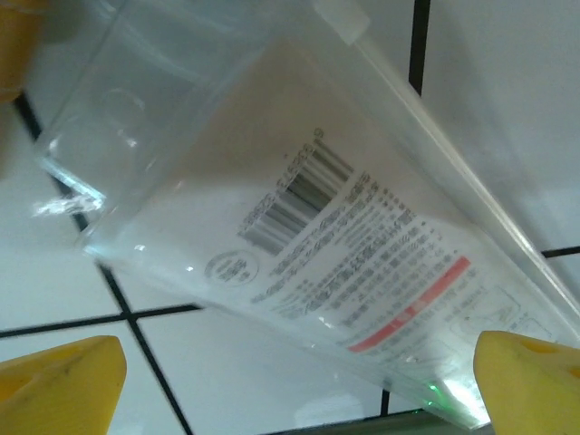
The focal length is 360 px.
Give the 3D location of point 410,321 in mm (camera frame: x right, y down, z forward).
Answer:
(44, 37, 132)

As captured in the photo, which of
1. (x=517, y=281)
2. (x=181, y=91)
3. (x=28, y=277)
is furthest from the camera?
(x=517, y=281)

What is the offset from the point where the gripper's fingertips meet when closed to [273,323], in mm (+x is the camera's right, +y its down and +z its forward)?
(-8, 3, 37)

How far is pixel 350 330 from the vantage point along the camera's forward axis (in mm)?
130

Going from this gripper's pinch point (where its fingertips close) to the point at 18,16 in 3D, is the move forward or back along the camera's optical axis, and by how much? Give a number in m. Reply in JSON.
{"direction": "back", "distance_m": 0.026}

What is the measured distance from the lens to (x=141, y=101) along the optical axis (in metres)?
0.09

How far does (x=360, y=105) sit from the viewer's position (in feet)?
0.32

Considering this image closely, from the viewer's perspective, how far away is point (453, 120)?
0.333ft

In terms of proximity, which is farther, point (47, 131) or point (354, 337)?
point (354, 337)

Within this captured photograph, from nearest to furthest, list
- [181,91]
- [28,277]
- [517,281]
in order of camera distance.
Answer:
1. [181,91]
2. [28,277]
3. [517,281]

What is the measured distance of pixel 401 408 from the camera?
18.7cm

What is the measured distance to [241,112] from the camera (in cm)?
9.2

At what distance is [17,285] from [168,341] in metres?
0.05

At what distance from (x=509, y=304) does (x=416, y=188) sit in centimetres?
7.3

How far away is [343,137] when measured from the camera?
0.10 m

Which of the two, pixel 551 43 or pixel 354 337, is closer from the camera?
pixel 551 43

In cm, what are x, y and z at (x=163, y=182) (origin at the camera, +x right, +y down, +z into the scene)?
(-3.6, -1.1, 10.1)

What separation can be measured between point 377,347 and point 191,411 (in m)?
0.09

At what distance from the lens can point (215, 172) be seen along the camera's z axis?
0.322 feet

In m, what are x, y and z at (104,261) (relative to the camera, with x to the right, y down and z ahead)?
(-0.060, 0.013, 0.115)

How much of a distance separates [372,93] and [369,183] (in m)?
0.03

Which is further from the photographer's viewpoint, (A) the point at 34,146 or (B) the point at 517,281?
(B) the point at 517,281

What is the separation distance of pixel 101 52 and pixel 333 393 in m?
0.16

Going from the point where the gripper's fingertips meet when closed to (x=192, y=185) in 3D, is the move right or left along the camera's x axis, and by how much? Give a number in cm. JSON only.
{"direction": "left", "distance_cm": 2.9}

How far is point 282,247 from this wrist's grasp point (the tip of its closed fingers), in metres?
0.03

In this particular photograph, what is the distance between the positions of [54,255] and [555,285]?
18.7 centimetres

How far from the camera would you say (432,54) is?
0.299ft
